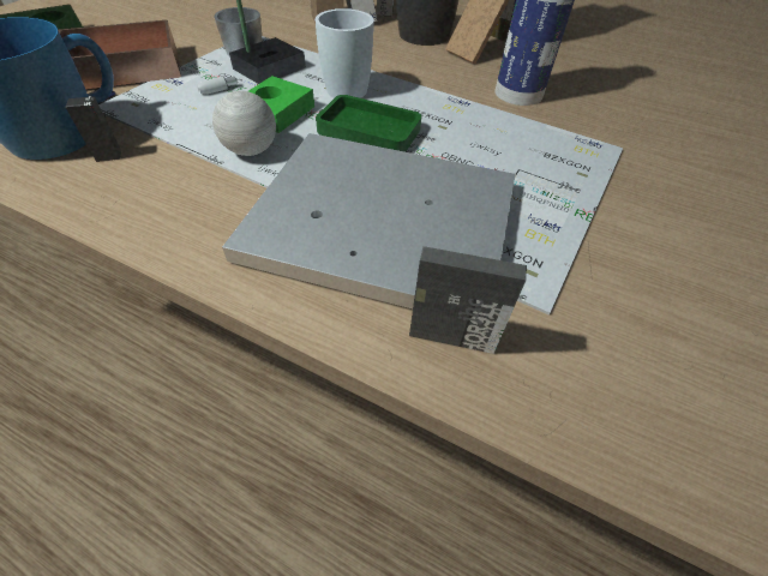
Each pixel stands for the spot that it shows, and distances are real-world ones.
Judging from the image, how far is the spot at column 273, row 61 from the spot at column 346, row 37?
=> ~117 millimeters
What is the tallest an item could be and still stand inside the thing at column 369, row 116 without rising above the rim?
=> ~11 millimeters
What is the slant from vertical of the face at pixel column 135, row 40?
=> ~0 deg
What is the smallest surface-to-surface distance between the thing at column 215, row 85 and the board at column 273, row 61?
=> ~20 millimeters
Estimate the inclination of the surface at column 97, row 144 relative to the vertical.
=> ~0 deg
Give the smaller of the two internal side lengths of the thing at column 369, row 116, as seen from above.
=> ~52 millimeters
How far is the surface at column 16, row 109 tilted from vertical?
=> ~3 deg
